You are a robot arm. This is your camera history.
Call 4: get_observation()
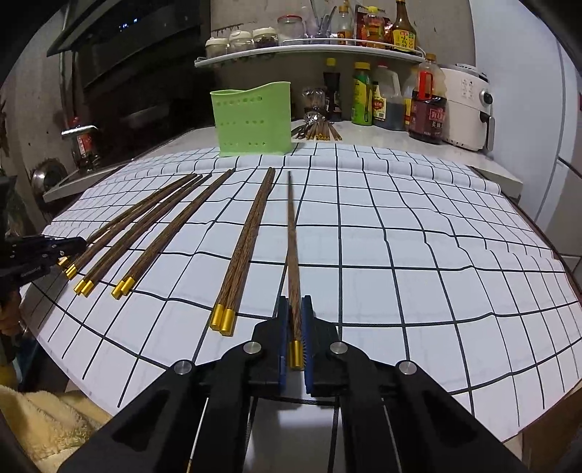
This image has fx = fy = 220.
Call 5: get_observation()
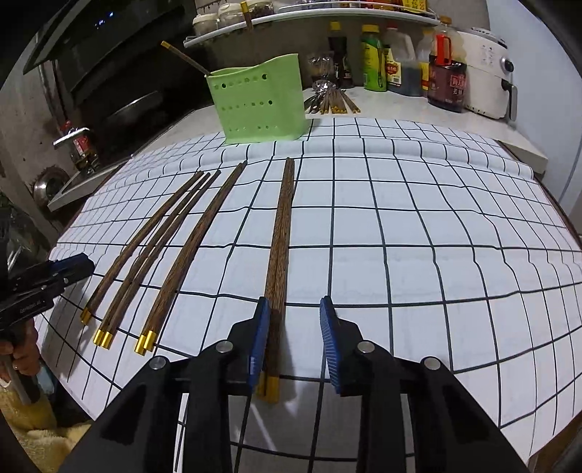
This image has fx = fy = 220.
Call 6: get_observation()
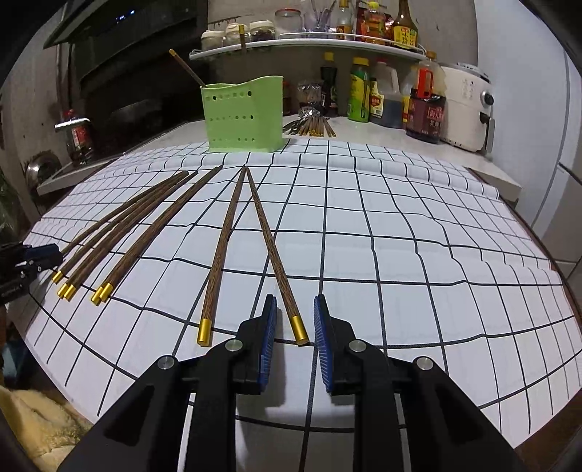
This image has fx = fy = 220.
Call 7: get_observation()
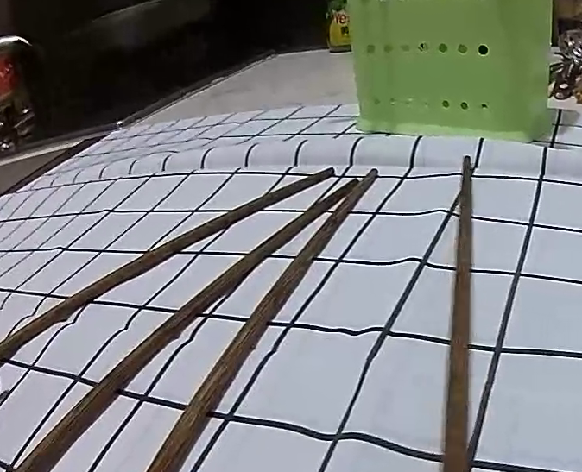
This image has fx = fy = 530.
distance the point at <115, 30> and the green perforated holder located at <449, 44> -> 61 centimeters
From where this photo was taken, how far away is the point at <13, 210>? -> 46 centimeters
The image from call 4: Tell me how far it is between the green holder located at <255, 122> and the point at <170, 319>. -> 34 centimeters
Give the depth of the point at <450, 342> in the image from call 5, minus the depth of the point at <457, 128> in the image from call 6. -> -38 centimeters
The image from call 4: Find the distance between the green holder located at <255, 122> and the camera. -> 34 centimeters
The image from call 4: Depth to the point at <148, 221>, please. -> 22 centimeters
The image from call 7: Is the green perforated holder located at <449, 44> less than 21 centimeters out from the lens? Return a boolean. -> false
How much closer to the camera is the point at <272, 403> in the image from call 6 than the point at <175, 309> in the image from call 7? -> 14 centimeters
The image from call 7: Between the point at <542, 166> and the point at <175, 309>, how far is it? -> 21 centimeters
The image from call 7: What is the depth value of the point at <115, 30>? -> 76 centimeters
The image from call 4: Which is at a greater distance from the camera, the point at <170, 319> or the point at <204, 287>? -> the point at <204, 287>
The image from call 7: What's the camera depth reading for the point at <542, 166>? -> 28 centimeters
